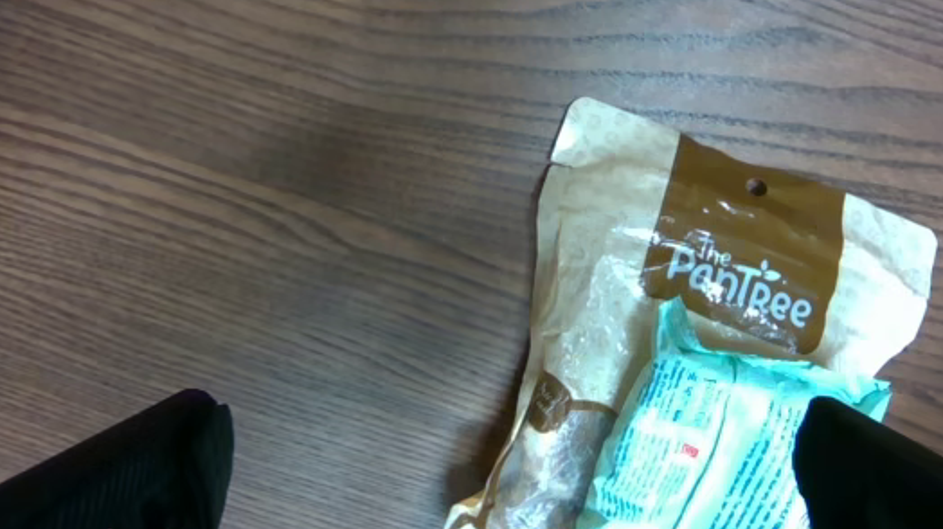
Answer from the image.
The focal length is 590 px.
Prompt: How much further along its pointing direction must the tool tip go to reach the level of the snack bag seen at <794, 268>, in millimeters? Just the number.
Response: 110

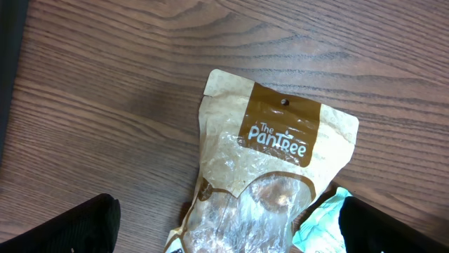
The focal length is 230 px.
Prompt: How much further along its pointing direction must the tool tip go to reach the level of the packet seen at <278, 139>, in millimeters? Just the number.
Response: 110

